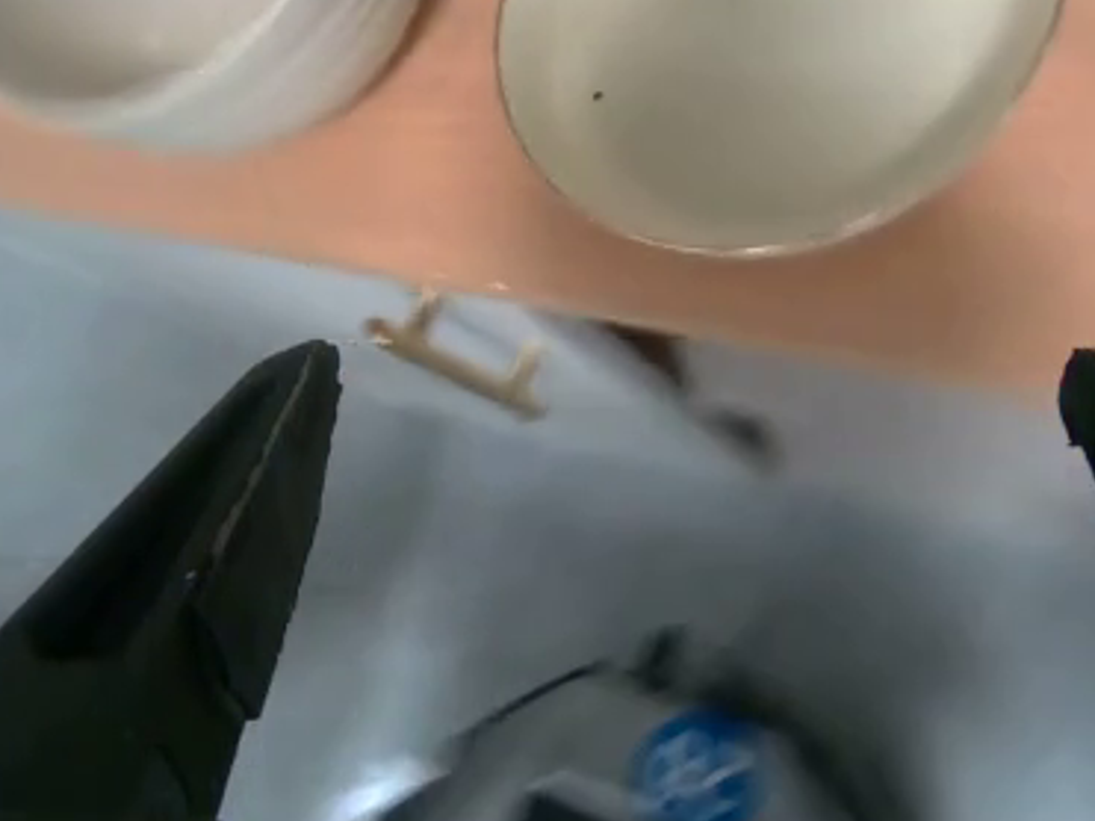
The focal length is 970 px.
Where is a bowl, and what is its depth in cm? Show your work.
Position in the image: (774, 31)
Edge pixels: (500, 62), (1037, 62)
Size in pixels = 1037 − 500 = 537 px
Real size ≈ 13.9 cm
Depth = focal length × real size ÷ size in pixels = 970 × 13.9 ÷ 537 = 25.1 cm
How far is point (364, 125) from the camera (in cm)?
31.7
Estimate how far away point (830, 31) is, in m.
0.268
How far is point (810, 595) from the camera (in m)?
0.965
